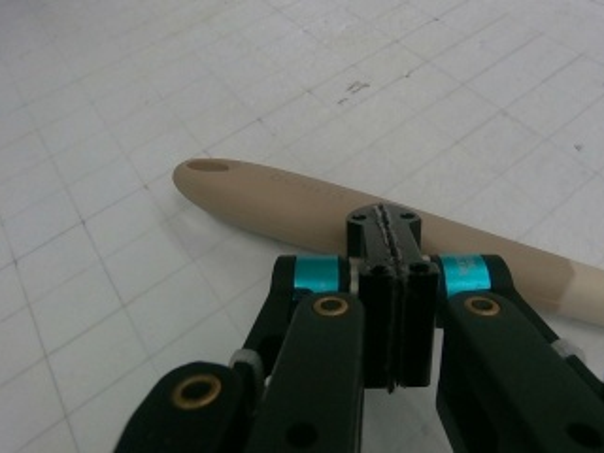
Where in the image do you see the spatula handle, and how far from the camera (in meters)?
(268, 193), 0.111 meters

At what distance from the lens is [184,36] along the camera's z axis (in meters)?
0.20

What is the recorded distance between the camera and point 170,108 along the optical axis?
172 mm

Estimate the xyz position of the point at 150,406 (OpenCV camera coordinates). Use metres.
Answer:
(-0.019, 0.023, 0.054)

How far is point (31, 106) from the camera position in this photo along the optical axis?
18.7 centimetres

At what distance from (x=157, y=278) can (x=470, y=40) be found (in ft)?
0.51

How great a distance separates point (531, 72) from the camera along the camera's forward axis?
153mm

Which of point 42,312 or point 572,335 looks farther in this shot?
point 42,312

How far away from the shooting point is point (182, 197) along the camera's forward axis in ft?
0.48

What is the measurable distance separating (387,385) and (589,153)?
0.362 ft

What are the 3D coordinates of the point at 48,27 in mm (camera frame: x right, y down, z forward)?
(-130, -103, 222)

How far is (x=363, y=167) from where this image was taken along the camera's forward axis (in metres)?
0.14

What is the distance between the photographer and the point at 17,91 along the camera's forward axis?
0.639 feet

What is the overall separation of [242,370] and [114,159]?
0.411 ft

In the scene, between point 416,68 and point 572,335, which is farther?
point 416,68

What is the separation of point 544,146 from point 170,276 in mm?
131

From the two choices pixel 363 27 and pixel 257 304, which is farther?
pixel 363 27

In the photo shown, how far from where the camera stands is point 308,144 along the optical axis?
0.494ft
